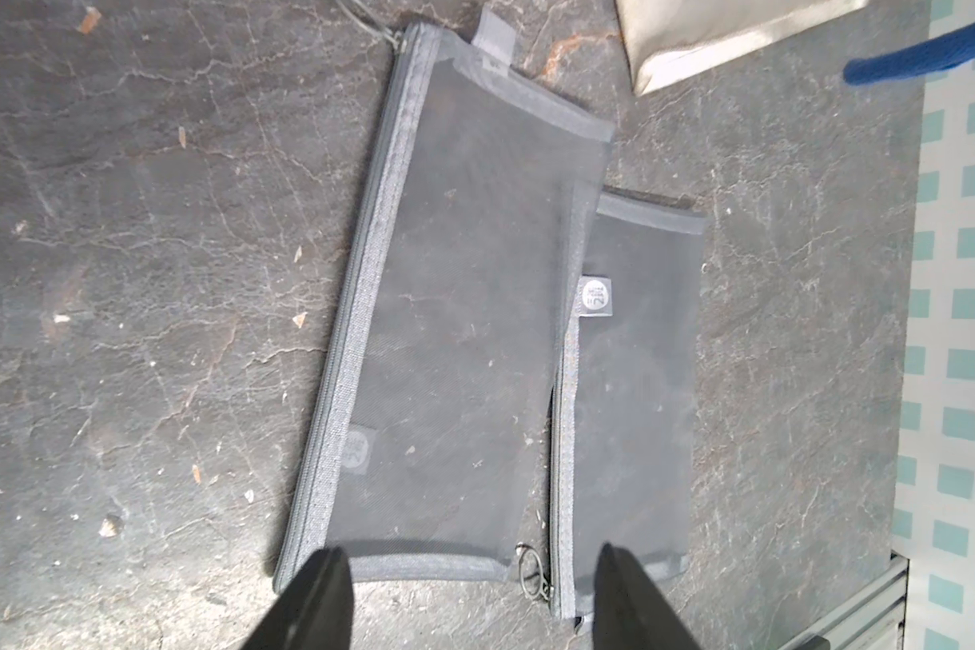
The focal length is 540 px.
the grey pouch seen at (491, 154) measured length: 23cm.
